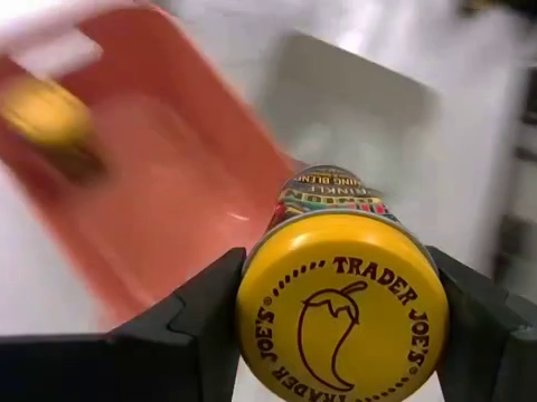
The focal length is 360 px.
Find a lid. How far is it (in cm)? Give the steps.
Pixel: (271, 268)
Edges: (237, 307), (446, 307)
Span in pixels = 446 - 237 = 209 px
Actual span ~ 4.5 cm
Depth = focal length * actual span / span in pixels = 360 * 4.5 / 209 = 7.8 cm
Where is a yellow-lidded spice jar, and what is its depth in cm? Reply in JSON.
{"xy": [341, 307], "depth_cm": 7.7}
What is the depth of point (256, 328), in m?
0.08
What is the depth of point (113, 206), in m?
0.38
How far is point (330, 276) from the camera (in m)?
0.08
